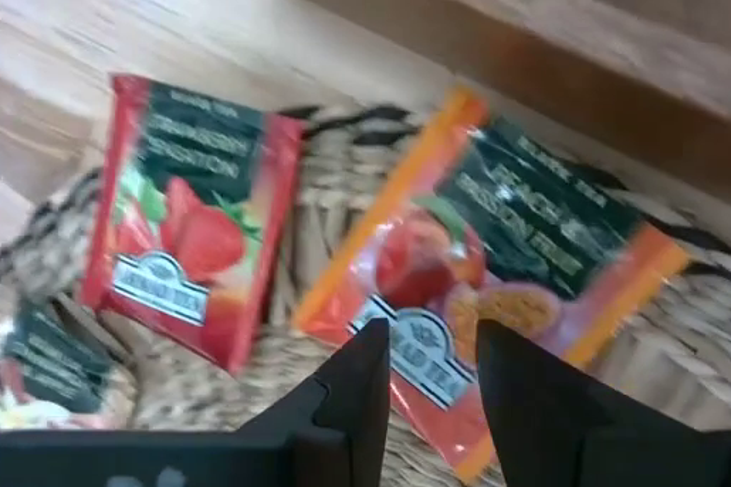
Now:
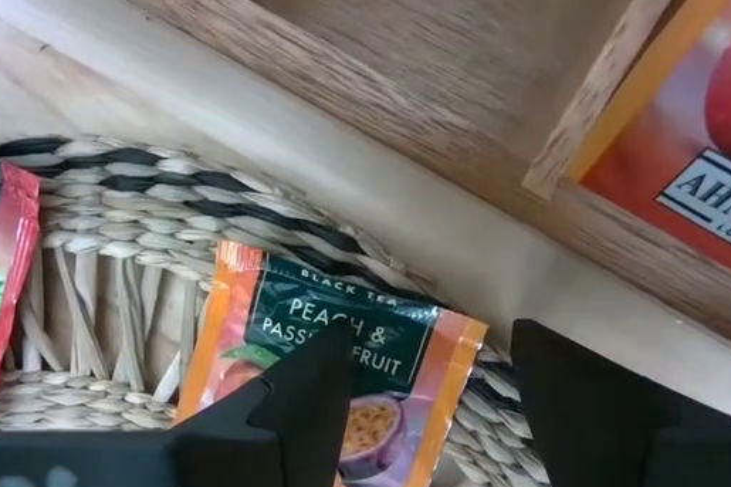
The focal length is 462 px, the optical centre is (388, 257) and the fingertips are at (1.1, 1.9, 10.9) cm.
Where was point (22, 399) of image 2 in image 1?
[268, 351]
